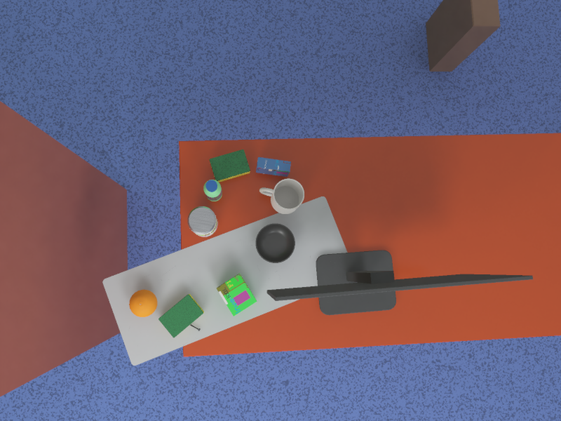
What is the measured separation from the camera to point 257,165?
4.507ft

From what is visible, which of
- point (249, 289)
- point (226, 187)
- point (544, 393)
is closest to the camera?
point (249, 289)

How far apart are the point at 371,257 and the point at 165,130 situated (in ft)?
4.307

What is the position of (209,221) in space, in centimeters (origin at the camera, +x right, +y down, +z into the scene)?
(-18.5, 2.8, 131.3)

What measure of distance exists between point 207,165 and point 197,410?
50.44 inches

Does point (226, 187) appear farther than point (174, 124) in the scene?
No

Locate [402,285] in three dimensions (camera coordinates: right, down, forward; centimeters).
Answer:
(24.4, 15.0, 100.4)

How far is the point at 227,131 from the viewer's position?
2.374 m

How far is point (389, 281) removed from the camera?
1160 millimetres

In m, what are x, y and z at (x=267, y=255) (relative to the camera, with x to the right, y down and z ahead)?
(-0.036, 0.127, 1.412)

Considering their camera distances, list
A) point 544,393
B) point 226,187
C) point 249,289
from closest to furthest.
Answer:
point 249,289 < point 226,187 < point 544,393

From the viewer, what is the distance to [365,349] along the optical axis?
7.571 ft

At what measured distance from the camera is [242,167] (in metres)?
1.415

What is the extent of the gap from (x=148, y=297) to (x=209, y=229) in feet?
0.799

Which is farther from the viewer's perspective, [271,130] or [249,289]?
[271,130]

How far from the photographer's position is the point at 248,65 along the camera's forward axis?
241.9cm

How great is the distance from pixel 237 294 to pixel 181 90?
1348 mm

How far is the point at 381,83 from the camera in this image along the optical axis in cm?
246.2

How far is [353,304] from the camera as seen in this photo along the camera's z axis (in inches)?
55.79

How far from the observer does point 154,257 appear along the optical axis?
228.0 centimetres

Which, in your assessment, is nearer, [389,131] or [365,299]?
[365,299]

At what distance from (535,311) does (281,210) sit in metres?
0.799

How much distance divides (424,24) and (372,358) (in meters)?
1.649
